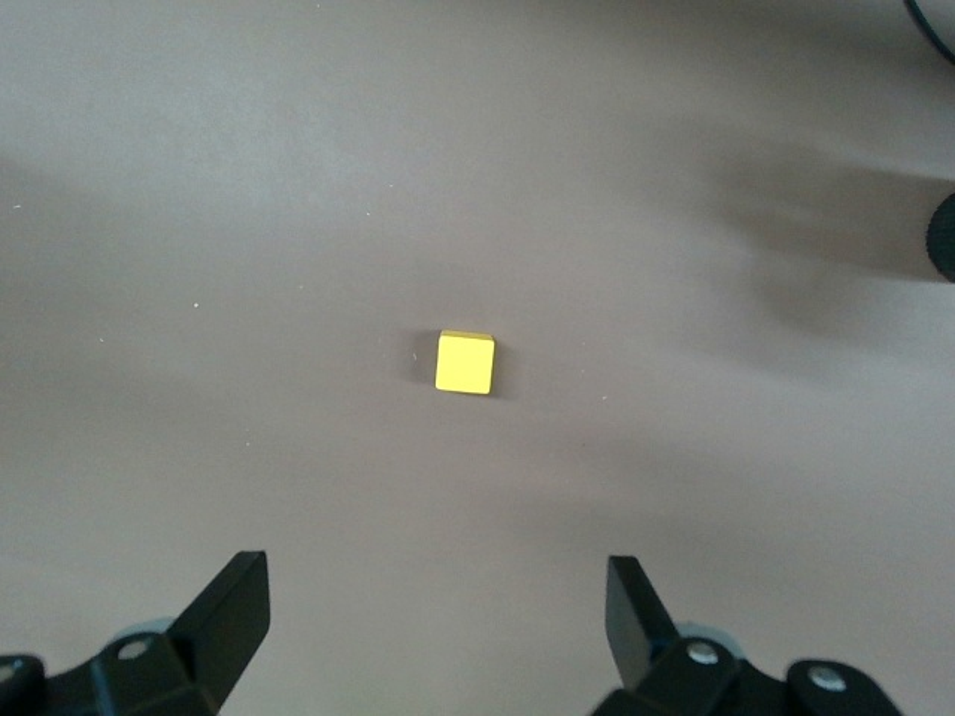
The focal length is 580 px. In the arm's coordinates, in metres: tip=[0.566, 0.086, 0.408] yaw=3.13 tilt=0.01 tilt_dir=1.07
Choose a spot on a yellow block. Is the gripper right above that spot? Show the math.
Yellow block: at (466, 354)
Going straight down, the gripper lands at: (467, 375)
Gap right in the image ≈ -0.001 m
Gap up in the image ≈ 0.020 m
Image right, in the arm's axes = (cos(yaw), sin(yaw)) = (cos(3.13), sin(3.13)) = (-1.000, 0.012)
Image up, in the arm's axes = (-sin(yaw), cos(yaw)) = (-0.012, -1.000)
Move = gap right × image right + gap up × image up = -0.001 × (-1.000, 0.012) + 0.020 × (-0.012, -1.000) = (0.001, -0.020) m
Target = tip + move = (0.566, 0.086) + (0.001, -0.020) = (0.567, 0.066) m
Distance to move = √(0.001² + (-0.020)²) = 0.02002 m
Lined up (within 0.02 m)? 0.02002 ≥ 0.02, so no
